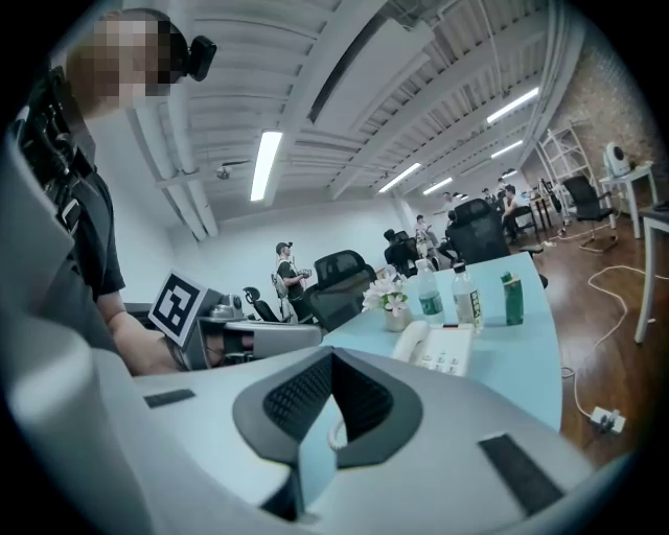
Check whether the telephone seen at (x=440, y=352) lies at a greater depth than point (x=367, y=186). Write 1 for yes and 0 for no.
0
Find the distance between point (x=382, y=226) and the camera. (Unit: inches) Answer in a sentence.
Measured from the camera, point (x=382, y=226) is 163.3 in away.
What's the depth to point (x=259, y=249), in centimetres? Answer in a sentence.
In camera coordinates, point (x=259, y=249) has a depth of 279.5 cm.
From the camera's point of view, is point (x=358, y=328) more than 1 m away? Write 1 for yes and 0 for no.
0
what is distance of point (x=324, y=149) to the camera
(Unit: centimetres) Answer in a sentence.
From where the picture was taken, point (x=324, y=149) is about 244.0 cm away.
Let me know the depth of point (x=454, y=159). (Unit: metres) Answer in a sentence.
From the lens, point (x=454, y=159) is about 3.434 m away.
